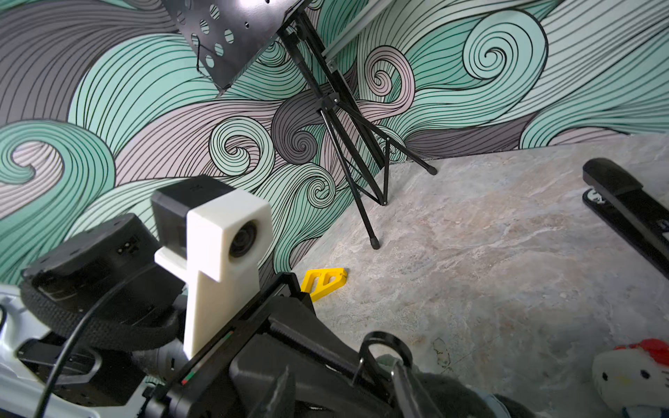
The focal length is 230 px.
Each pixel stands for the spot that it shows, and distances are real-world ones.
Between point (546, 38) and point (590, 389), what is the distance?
1.578ft

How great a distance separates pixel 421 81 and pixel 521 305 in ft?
1.709

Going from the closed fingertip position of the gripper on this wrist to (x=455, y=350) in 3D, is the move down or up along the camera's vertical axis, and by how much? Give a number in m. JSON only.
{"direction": "down", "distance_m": 0.118}

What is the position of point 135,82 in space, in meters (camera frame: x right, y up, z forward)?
(-0.451, 0.253, 0.513)

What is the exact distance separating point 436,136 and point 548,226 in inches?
15.20

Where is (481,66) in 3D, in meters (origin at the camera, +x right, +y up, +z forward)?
(0.296, 0.276, 0.494)

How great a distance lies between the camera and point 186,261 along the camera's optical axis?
0.377 feet

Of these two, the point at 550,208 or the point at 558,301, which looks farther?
the point at 550,208

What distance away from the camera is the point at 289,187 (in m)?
0.721

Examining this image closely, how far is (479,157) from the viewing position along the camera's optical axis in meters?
0.517

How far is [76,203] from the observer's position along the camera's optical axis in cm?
49.0

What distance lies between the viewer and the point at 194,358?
118 mm

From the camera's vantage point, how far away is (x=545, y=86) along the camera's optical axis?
0.441 metres

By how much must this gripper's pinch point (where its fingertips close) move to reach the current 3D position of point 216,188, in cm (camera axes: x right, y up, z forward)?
(-6.5, 5.9, 2.6)

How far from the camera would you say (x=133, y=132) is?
522mm

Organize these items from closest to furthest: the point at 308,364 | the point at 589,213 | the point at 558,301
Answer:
1. the point at 308,364
2. the point at 558,301
3. the point at 589,213

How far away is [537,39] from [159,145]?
79.3 cm

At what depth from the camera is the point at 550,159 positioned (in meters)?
0.407

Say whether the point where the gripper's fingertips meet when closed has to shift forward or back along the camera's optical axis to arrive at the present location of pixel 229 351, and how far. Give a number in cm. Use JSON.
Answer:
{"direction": "forward", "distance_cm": 2.4}

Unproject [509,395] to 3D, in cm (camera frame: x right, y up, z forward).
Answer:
(17.4, -18.2, 24.1)

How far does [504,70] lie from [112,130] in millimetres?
831

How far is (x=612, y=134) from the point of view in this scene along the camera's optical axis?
379 millimetres

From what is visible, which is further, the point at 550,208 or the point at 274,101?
the point at 274,101

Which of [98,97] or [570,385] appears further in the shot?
[98,97]

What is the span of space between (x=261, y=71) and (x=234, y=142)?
195 millimetres

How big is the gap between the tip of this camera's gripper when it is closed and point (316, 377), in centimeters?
2.3

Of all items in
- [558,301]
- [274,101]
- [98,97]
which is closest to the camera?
[558,301]
